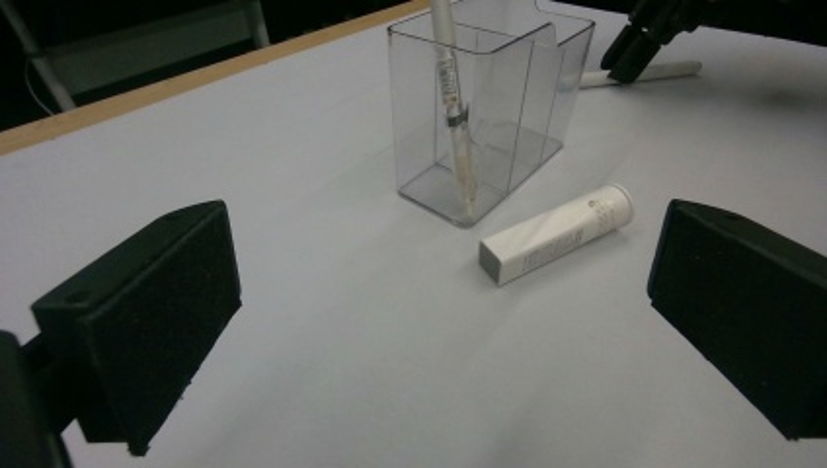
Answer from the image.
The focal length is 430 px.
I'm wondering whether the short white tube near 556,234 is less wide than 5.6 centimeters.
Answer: Yep.
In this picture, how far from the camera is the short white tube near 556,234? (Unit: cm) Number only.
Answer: 22
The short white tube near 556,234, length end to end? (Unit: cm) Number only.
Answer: 9
